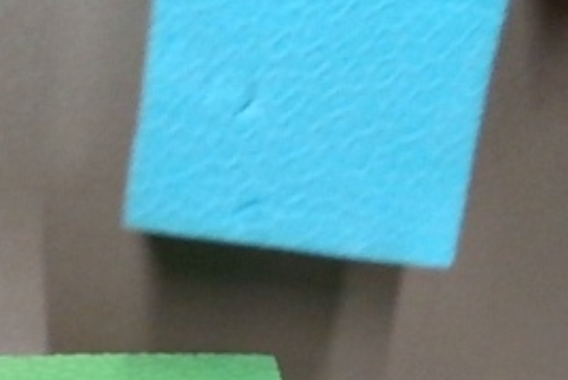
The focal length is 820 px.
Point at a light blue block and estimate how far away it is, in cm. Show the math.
Pixel: (327, 22)
Edge pixels: (148, 46), (487, 90)
Apparent size = sqrt((487 - 148)^2 + (90 - 46)^2) = 342 px
Physical size: about 5.7 cm
Distance = focal length * physical size / apparent size = 820 * 5.7 / 342 = 13.7 cm
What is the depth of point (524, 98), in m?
0.197
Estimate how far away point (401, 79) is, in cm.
13.6
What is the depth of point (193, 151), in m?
0.138
